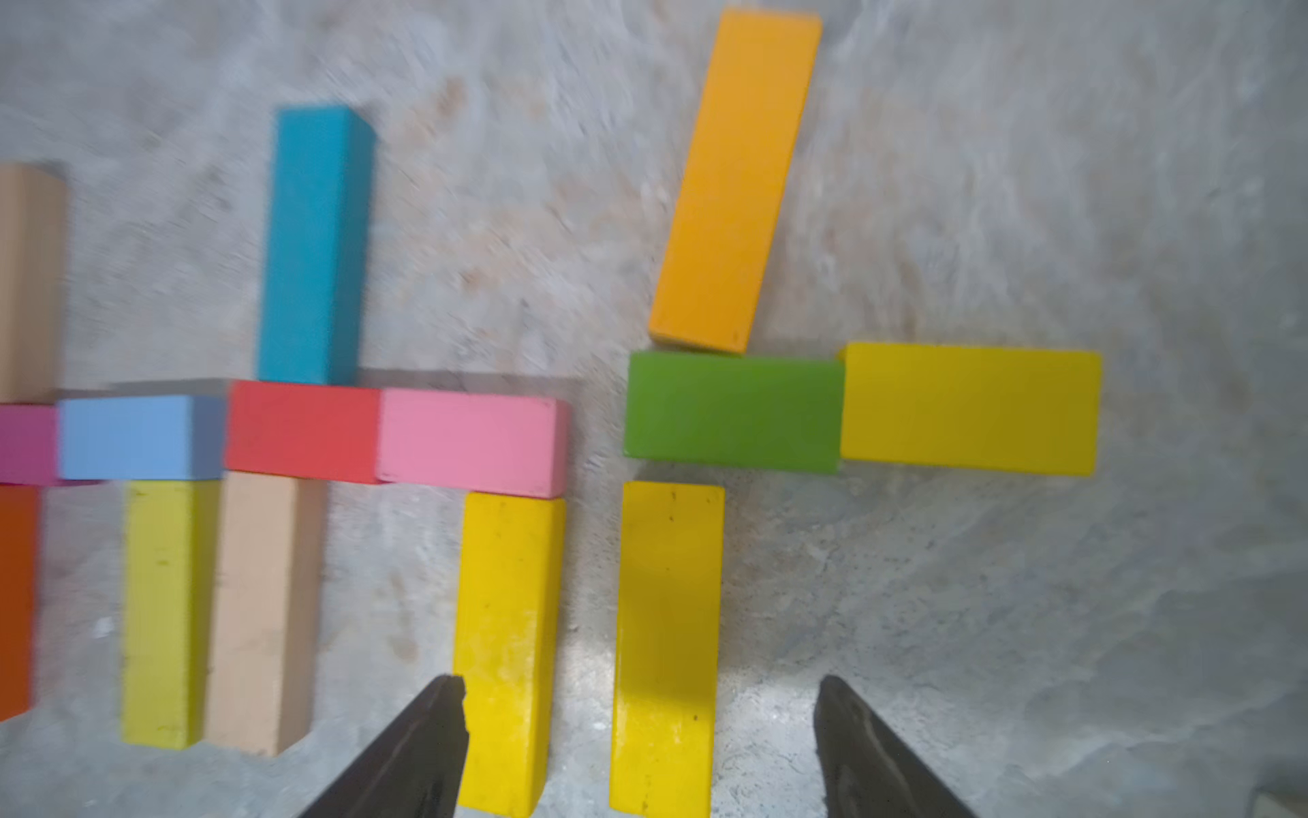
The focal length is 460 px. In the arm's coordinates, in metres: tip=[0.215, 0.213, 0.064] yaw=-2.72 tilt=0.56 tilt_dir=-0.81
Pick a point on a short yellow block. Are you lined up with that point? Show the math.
Short yellow block: at (170, 506)
Where the gripper would land: (664, 627)
Offset right in the picture ≈ -0.179 m
Offset up in the picture ≈ 0.029 m
Picture right, in the arm's axes = (cos(yaw), sin(yaw)) = (cos(-2.72), sin(-2.72)) = (-0.912, -0.409)
Picture up, in the arm's axes = (-sin(yaw), cos(yaw)) = (0.409, -0.912)
Move = offset right × picture right + offset up × picture up = -0.179 × (-0.912, -0.409) + 0.029 × (0.409, -0.912) = (0.175, 0.047) m
Target = tip + move = (0.215, 0.213) + (0.175, 0.047) = (0.390, 0.260) m
Length of the move = √(0.175² + 0.047²) = 0.181 m
Lined up (within 0.02 m)? 0.181 ≥ 0.02, so no
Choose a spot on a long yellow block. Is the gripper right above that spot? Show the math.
Long yellow block: at (969, 407)
Where the gripper would land: (664, 627)
Offset right in the picture ≈ 0.081 m
Offset up in the picture ≈ 0.059 m
Picture right, in the arm's axes = (cos(yaw), sin(yaw)) = (cos(-2.72), sin(-2.72)) = (-0.912, -0.409)
Picture up, in the arm's axes = (-sin(yaw), cos(yaw)) = (0.409, -0.912)
Move = offset right × picture right + offset up × picture up = 0.081 × (-0.912, -0.409) + 0.059 × (0.409, -0.912) = (-0.050, -0.087) m
Target = tip + move = (0.215, 0.213) + (-0.050, -0.087) = (0.165, 0.126) m
Length of the move = √((-0.050)² + (-0.087)²) = 0.100 m
Lined up (within 0.02 m)? 0.100 ≥ 0.02, so no
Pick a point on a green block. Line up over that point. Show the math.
Green block: at (751, 413)
Where the gripper would land: (664, 627)
Offset right in the picture ≈ 0.025 m
Offset up in the picture ≈ 0.058 m
Picture right, in the arm's axes = (cos(yaw), sin(yaw)) = (cos(-2.72), sin(-2.72)) = (-0.912, -0.409)
Picture up, in the arm's axes = (-sin(yaw), cos(yaw)) = (0.409, -0.912)
Move = offset right × picture right + offset up × picture up = 0.025 × (-0.912, -0.409) + 0.058 × (0.409, -0.912) = (0.001, -0.063) m
Target = tip + move = (0.215, 0.213) + (0.001, -0.063) = (0.216, 0.150) m
Length of the move = √(0.001² + (-0.063)²) = 0.063 m
Lined up before moving (within 0.02 m)? 0.063 ≥ 0.02, so no
